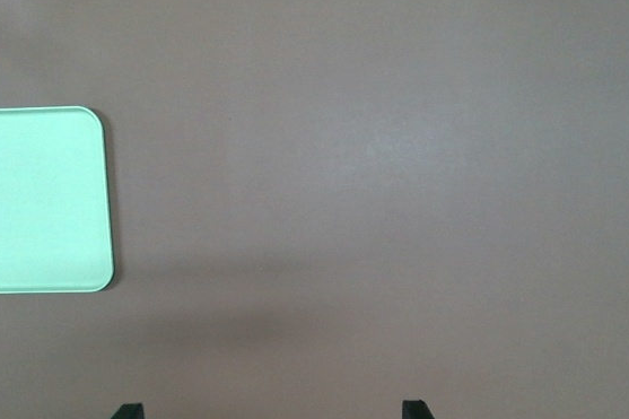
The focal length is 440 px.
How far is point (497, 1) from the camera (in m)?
0.58
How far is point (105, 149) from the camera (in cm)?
62.0
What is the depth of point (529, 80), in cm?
58.7
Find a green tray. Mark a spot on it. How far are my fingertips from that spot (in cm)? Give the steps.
Where the fingertips would meet: pixel (274, 408), depth ≈ 16.4 cm
Green tray: pixel (23, 173), depth ≈ 62.7 cm
Forward = object depth - fingertip depth = 62.7 - 16.4 = 46.3 cm
Right of the fingertips ≈ -39.4 cm
Down from the fingertips ≈ -16.9 cm
Total distance = √(forward² + right² + down²) = √(46.3² + (-39.4)² + (-16.9)²) = 63.1 cm
